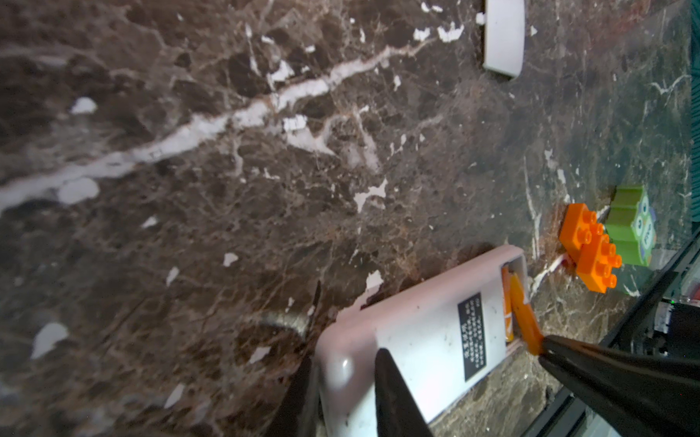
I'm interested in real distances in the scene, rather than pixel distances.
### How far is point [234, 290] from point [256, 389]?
3.5 cm.

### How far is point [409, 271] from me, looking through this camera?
12.7 cm.

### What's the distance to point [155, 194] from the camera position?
7.5 cm.

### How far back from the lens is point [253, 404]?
9.2 cm.

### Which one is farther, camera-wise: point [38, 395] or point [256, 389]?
Point [256, 389].

